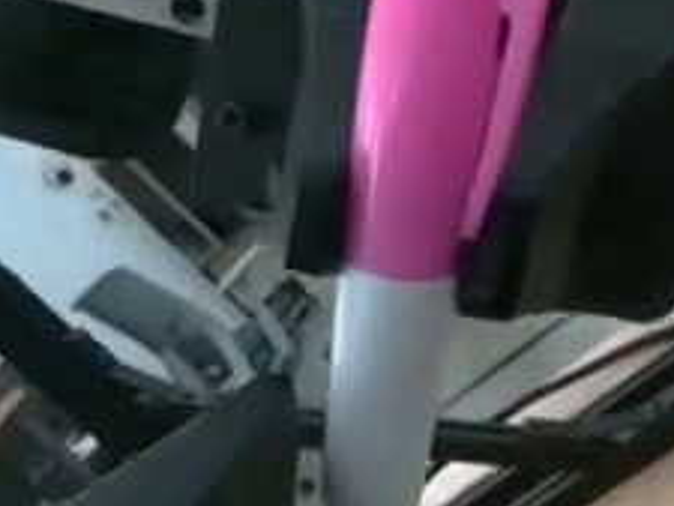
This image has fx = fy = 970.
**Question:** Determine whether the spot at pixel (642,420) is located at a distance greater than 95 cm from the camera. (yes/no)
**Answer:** no

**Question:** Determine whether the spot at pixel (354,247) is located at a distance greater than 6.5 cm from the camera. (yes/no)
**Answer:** yes

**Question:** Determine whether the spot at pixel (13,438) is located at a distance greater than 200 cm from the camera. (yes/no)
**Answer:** yes

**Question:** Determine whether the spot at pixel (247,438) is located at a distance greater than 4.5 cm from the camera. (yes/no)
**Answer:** yes

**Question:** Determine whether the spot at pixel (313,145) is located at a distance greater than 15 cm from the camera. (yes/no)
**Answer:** no

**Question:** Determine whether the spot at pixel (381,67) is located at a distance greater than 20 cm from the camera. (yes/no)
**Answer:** no

